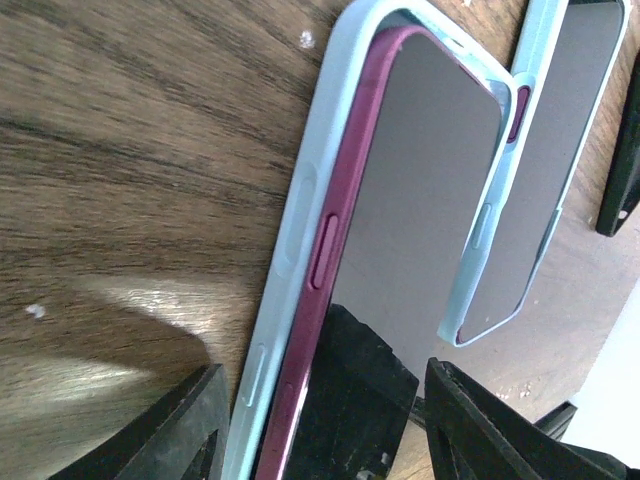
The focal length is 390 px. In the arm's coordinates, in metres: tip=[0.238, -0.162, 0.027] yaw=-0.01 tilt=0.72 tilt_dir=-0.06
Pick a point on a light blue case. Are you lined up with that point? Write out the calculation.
Light blue case: pixel (363, 17)
Where the gripper would land if it went straight down: (309, 371)
Error right in the picture ≈ 0.023 m
Error up in the picture ≈ 0.079 m
Picture right, in the arm's axes = (cos(yaw), sin(yaw)) = (cos(-0.01), sin(-0.01)) = (1.000, -0.010)
Picture up, in the arm's axes = (-sin(yaw), cos(yaw)) = (0.010, 1.000)
Move = error right · picture right + error up · picture up = 0.023 · (1.000, -0.010) + 0.079 · (0.010, 1.000) = (0.024, 0.079) m
New position = tip + move = (0.238, -0.162) + (0.024, 0.079) = (0.262, -0.083) m
Length of the move = √(0.024² + 0.079²) = 0.083 m
Lined up (within 0.02 m)? 0.083 ≥ 0.02, so no
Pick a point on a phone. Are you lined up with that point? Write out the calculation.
Phone: pixel (583, 59)
Where the gripper would land if it went straight down: (309, 371)
Error right in the picture ≈ 0.158 m
Error up in the picture ≈ 0.068 m
Picture right, in the arm's axes = (cos(yaw), sin(yaw)) = (cos(-0.01), sin(-0.01)) = (1.000, -0.010)
Picture up, in the arm's axes = (-sin(yaw), cos(yaw)) = (0.010, 1.000)
Move = error right · picture right + error up · picture up = 0.158 · (1.000, -0.010) + 0.068 · (0.010, 1.000) = (0.159, 0.066) m
New position = tip + move = (0.238, -0.162) + (0.159, 0.066) = (0.397, -0.096) m
Length of the move = √(0.159² + 0.066²) = 0.172 m
Lined up (within 0.02 m)? 0.172 ≥ 0.02, so no
